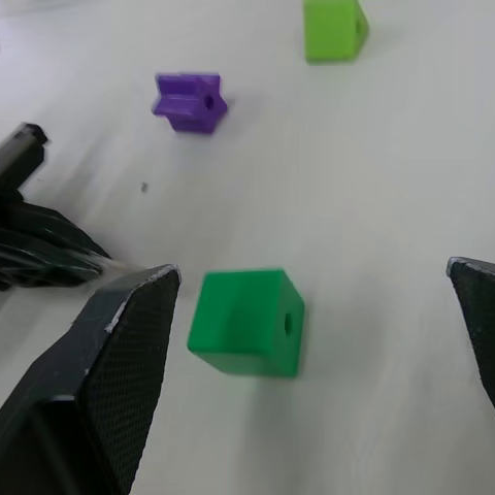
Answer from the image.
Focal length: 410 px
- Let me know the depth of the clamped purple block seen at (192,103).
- 223 millimetres
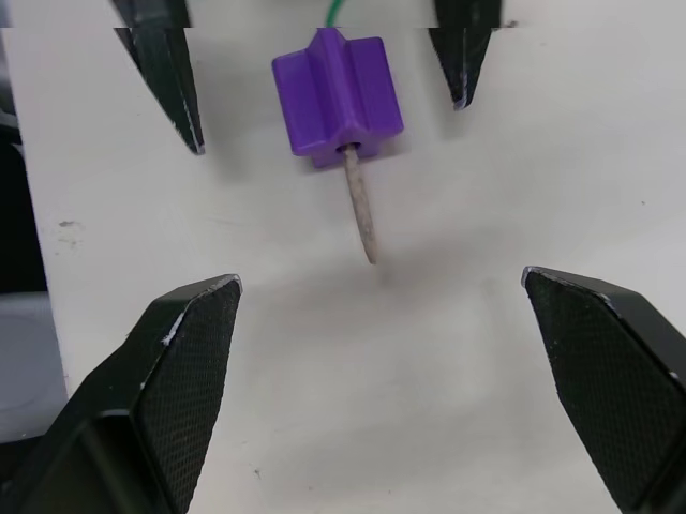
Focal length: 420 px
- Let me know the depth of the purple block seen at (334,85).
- 127 millimetres
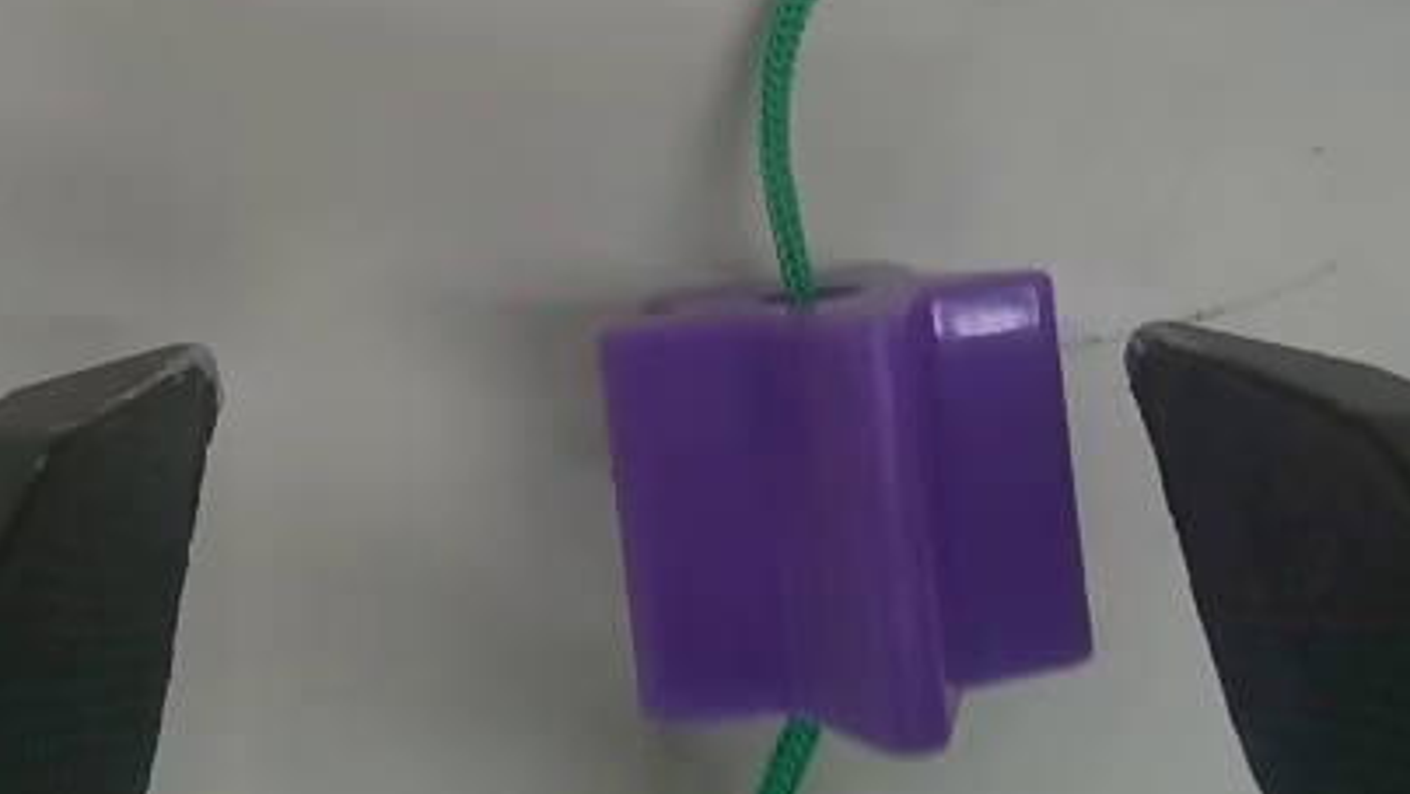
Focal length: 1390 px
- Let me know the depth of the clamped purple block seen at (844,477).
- 92 millimetres
